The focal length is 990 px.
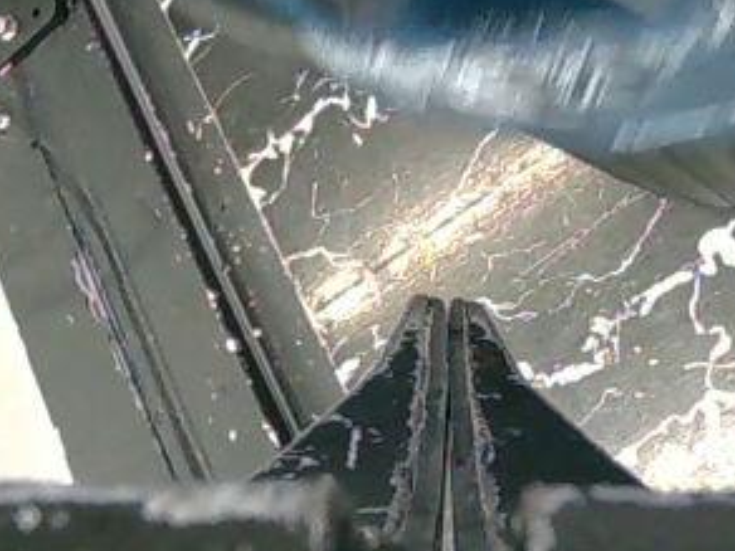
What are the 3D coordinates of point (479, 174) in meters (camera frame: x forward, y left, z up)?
(0.439, -0.051, 0.045)

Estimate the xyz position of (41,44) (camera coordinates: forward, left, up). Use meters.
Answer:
(0.574, 0.186, 0.133)

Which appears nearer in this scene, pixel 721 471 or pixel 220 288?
pixel 721 471

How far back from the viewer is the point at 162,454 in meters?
0.51

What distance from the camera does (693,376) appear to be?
1.270ft

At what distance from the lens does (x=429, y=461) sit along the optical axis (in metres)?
0.09

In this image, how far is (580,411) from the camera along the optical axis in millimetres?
410

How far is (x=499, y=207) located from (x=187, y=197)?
7.02 inches

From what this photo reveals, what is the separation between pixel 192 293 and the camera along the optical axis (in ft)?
1.67

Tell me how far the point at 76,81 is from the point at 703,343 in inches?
14.51

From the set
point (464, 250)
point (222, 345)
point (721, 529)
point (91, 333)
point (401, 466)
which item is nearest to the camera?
point (721, 529)

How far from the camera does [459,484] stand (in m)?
0.08

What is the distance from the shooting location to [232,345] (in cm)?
49.7

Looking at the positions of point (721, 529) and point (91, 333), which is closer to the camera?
point (721, 529)

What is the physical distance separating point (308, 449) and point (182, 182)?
450mm

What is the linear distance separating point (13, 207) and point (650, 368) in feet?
1.21

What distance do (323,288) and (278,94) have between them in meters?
0.10

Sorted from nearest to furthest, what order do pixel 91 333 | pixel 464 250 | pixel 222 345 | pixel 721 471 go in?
pixel 721 471 → pixel 464 250 → pixel 222 345 → pixel 91 333

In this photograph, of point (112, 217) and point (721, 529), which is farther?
point (112, 217)

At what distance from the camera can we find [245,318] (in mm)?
504

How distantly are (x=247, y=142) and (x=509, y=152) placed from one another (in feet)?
0.47

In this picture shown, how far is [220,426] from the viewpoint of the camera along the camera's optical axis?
496mm

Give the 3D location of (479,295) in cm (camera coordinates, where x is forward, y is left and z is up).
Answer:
(43.5, -5.0, -0.9)
